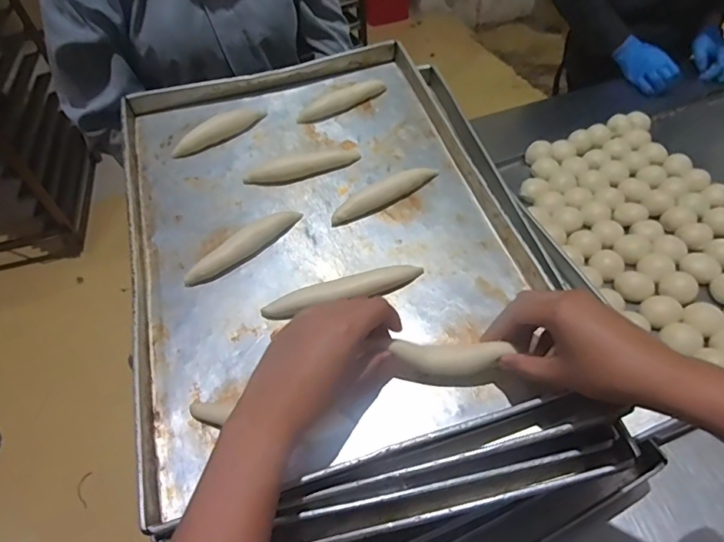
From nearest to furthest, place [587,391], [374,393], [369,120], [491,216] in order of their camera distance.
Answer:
[587,391] < [374,393] < [491,216] < [369,120]

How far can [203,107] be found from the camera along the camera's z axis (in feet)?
2.099

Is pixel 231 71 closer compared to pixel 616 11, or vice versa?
pixel 231 71

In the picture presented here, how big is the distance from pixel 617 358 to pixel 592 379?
2.4 cm

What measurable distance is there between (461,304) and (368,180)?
0.631ft

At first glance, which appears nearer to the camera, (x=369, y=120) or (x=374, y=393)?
(x=374, y=393)

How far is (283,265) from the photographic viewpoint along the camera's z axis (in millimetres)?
499

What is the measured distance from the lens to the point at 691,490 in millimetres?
533

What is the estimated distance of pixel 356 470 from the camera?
0.368m

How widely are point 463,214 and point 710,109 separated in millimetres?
869

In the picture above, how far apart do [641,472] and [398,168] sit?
431 mm

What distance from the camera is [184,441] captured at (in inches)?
15.59

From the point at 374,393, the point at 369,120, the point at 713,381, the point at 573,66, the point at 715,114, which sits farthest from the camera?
the point at 573,66

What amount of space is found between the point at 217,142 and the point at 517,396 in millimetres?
458

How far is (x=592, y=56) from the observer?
1.227 m

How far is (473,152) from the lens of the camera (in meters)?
0.606

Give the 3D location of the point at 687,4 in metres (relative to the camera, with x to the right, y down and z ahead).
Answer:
(0.772, -0.633, 1.129)

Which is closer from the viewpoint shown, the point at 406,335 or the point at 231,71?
the point at 406,335

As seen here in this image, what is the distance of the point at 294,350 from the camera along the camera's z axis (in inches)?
13.54

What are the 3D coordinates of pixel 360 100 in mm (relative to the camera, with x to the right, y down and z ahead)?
(-2, -228, 638)

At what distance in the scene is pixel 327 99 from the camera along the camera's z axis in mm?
616

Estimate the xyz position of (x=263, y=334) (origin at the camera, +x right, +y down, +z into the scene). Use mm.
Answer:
(-94, 60, 454)

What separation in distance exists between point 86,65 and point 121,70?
0.055 m
